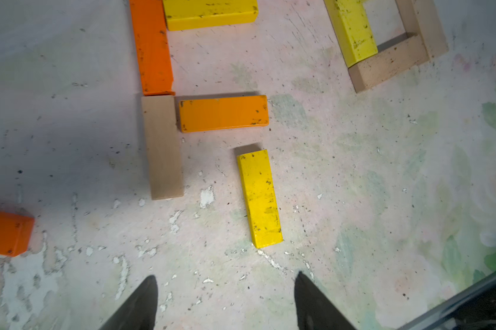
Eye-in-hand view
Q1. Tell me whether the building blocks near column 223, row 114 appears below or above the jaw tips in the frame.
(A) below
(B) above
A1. (B) above

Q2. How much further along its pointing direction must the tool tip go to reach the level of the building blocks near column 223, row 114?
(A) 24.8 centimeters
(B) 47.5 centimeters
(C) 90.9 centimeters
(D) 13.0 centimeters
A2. (D) 13.0 centimeters

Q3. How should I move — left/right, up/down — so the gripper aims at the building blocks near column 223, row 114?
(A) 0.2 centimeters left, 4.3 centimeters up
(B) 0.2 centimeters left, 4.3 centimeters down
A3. (A) 0.2 centimeters left, 4.3 centimeters up

